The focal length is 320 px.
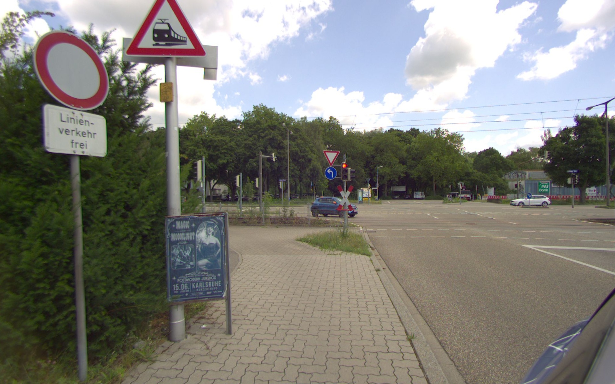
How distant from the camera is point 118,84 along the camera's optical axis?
3.49 m

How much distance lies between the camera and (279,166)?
174 feet

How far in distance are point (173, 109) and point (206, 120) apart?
249ft

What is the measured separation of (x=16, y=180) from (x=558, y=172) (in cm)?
5727

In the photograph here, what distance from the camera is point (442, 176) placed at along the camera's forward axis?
79.0 metres

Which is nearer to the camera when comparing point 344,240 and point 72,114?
point 72,114

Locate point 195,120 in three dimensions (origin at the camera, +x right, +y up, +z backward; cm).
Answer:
(-2638, 1593, -7796)

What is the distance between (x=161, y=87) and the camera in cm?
335

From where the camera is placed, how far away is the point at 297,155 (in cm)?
5667

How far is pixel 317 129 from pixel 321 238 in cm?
6117

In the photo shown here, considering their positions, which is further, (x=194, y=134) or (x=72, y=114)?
(x=194, y=134)

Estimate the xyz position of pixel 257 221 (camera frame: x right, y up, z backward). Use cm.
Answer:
(-260, -183, -1802)

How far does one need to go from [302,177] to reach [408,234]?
152ft

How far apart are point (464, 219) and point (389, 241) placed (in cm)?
1143

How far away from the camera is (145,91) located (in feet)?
12.5

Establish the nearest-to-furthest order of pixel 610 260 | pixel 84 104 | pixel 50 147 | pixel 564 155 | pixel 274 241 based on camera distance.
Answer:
pixel 50 147 < pixel 84 104 < pixel 610 260 < pixel 274 241 < pixel 564 155

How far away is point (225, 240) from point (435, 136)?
76.4 meters

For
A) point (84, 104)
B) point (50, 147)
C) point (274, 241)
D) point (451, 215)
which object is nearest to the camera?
point (50, 147)

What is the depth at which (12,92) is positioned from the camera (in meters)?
2.52

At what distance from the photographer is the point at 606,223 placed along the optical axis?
16645mm

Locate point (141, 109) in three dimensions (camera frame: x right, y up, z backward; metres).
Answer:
(-1.90, 0.89, -3.73)

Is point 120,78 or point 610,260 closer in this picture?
point 120,78

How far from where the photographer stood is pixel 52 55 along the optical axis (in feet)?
7.93
